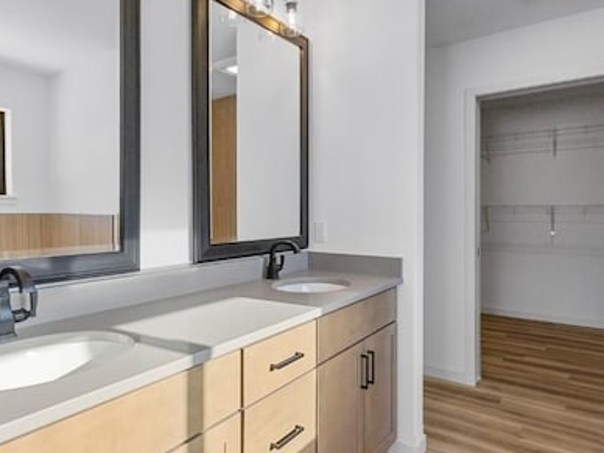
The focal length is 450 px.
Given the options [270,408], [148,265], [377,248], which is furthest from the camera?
[377,248]

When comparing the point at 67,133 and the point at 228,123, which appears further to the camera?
the point at 228,123

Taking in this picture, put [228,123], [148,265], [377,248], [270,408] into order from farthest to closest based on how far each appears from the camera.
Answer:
[377,248] > [228,123] > [148,265] > [270,408]

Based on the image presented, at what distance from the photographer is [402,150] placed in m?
2.27

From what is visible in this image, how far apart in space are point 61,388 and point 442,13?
9.38ft

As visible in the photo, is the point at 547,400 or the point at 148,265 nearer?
the point at 148,265

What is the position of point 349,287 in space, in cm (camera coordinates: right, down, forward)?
(21, 27, 204)

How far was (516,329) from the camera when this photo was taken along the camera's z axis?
4.53 meters

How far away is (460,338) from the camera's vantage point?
3196 millimetres

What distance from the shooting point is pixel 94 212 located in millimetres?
1435

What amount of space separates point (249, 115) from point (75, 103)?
882 millimetres

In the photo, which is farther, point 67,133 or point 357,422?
point 357,422

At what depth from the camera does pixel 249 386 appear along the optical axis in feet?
4.08

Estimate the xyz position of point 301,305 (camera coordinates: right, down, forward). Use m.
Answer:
(-0.01, 0.27, 1.56)

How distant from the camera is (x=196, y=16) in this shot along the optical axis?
178 centimetres

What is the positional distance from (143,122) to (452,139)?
2.29 metres

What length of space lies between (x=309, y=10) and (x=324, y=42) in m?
0.19

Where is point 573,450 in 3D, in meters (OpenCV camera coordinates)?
(1.34, 1.11, 2.35)

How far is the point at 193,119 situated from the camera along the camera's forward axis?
178 centimetres

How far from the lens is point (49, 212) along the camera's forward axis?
1318 millimetres

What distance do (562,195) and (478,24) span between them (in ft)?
8.19

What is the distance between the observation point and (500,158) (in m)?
5.00

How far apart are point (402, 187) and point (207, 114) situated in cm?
102
